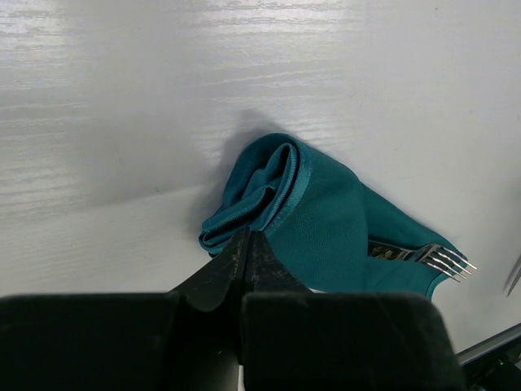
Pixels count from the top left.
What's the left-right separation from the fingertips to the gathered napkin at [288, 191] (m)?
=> Right 0.019 m
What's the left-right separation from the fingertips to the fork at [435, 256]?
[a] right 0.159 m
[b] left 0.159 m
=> [a] right 0.159 m
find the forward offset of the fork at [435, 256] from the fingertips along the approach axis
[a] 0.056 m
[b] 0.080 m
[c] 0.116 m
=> [a] 0.056 m
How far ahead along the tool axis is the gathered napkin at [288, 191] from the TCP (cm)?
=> 2.0 cm
